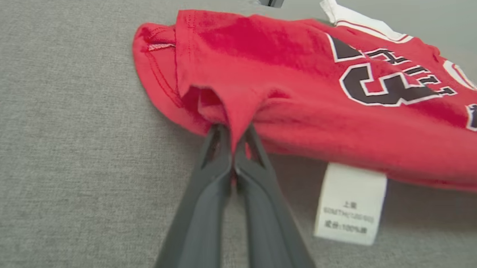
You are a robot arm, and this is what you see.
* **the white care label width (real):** 2.8 cm.
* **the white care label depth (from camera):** 11.8 cm.
